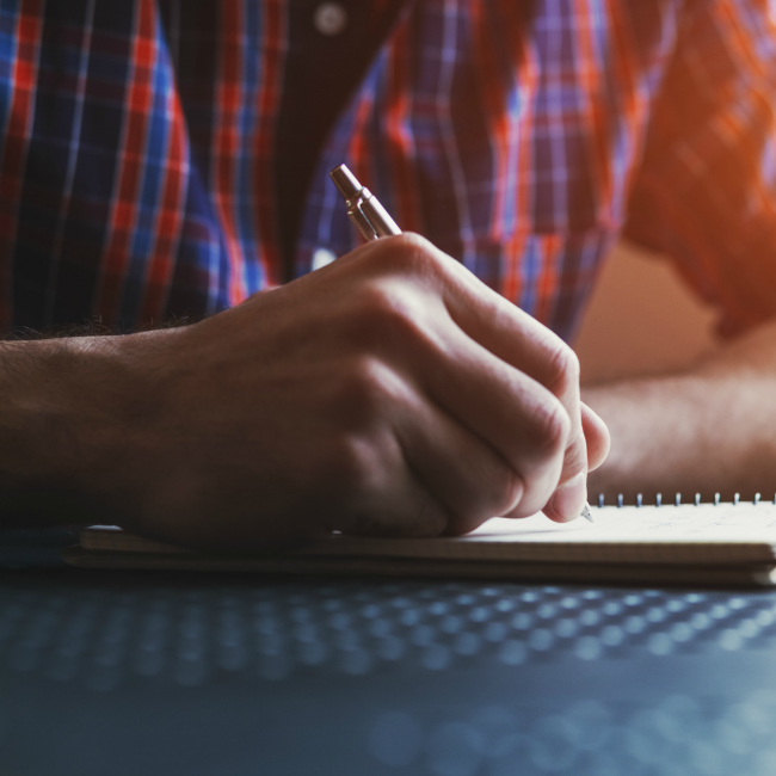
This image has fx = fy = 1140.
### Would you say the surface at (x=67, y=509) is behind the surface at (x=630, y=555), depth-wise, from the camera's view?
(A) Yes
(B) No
A

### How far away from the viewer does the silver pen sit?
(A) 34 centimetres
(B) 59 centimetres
A

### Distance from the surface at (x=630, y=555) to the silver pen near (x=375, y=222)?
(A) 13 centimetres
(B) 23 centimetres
A

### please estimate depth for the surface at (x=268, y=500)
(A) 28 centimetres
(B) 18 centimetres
A

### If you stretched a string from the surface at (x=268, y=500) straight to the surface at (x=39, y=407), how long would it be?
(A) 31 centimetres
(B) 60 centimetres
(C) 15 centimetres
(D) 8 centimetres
D

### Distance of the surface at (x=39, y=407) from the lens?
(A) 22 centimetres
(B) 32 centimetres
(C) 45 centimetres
B

